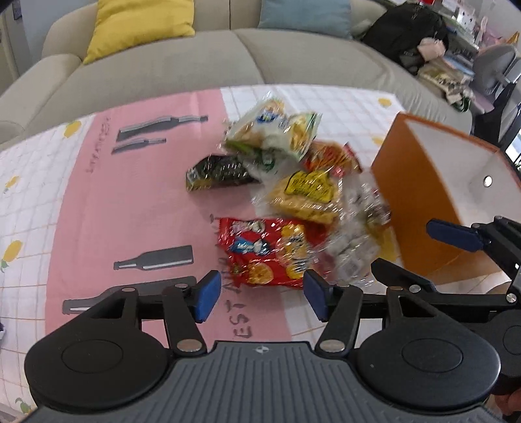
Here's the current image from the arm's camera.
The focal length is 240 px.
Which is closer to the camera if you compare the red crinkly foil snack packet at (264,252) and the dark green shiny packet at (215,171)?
The red crinkly foil snack packet
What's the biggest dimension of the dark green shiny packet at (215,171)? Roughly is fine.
About 79 mm
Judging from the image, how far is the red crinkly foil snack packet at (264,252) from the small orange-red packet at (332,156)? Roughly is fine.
About 173 mm
